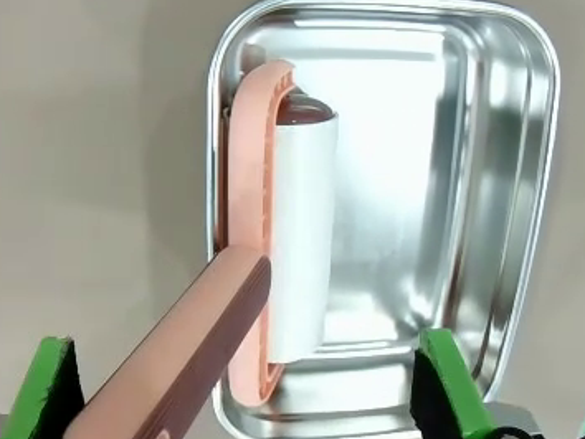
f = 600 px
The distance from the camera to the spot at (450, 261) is 28.4 cm.
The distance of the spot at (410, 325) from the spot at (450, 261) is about 4.0 cm.
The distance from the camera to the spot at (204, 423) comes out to 30.9 cm.
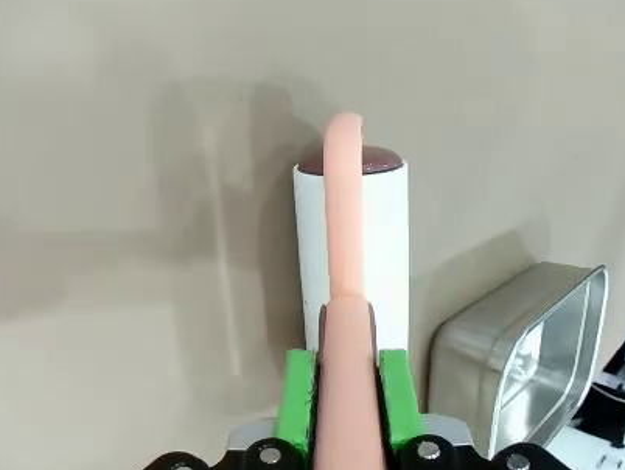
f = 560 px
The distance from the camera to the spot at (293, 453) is 10.7 cm.
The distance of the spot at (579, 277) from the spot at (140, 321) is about 30.0 cm.
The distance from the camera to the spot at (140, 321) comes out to 19.2 cm.
